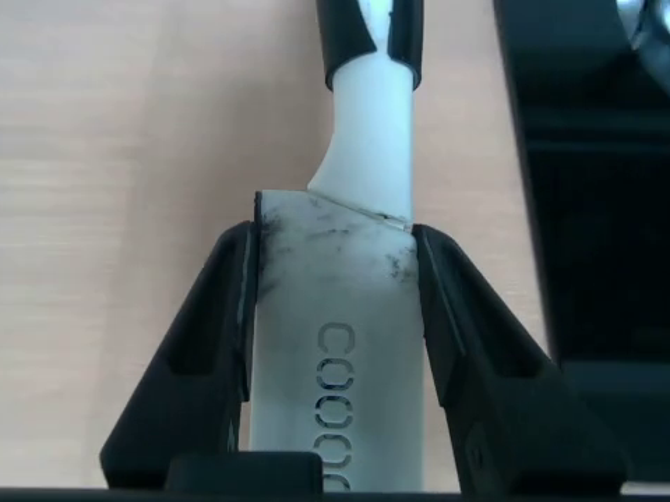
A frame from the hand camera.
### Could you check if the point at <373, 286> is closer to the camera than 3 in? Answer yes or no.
no

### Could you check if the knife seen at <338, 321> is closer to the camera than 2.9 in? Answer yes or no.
no

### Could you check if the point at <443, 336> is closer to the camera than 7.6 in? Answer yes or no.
yes

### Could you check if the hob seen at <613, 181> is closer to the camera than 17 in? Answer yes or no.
yes

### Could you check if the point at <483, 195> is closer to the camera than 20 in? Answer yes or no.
yes

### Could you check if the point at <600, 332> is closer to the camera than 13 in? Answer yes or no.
yes

